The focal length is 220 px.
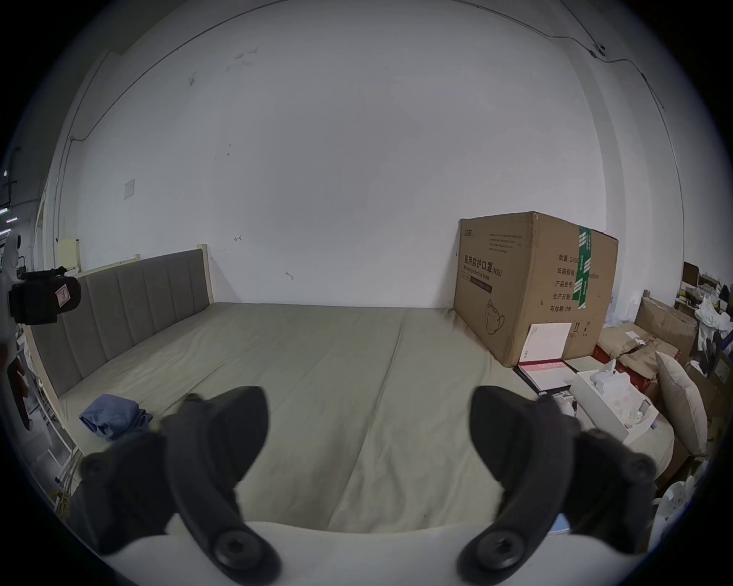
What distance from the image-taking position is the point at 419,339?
2.614 ft

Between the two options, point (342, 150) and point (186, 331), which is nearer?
point (186, 331)

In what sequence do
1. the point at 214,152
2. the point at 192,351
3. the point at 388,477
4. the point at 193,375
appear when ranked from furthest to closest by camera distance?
the point at 214,152
the point at 192,351
the point at 193,375
the point at 388,477

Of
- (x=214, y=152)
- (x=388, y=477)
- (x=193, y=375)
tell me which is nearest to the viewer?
(x=388, y=477)

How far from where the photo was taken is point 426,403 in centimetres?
46.3

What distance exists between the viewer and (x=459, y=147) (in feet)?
3.03

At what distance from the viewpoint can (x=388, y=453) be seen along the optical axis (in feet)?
1.09

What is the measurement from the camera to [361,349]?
0.72 metres

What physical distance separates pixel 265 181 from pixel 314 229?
41.6 centimetres

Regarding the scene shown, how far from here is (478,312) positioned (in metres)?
0.84

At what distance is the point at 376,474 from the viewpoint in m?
0.29

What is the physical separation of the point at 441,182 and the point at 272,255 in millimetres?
992

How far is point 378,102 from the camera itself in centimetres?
87.1

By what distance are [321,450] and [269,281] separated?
102.2cm

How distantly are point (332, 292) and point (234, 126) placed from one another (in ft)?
4.03

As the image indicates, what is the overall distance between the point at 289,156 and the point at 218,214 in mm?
553

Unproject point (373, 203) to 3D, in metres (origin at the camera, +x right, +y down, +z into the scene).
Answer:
(0.036, -0.456, 1.046)

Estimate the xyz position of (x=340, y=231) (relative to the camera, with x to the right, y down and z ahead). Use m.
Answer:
(-0.133, -0.321, 1.089)

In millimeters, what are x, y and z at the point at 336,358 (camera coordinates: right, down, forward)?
(-94, 207, 660)

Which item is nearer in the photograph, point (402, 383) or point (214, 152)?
point (402, 383)

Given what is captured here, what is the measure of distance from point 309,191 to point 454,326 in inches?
38.60

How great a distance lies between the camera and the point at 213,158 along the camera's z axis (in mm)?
964

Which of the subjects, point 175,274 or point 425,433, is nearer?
point 425,433
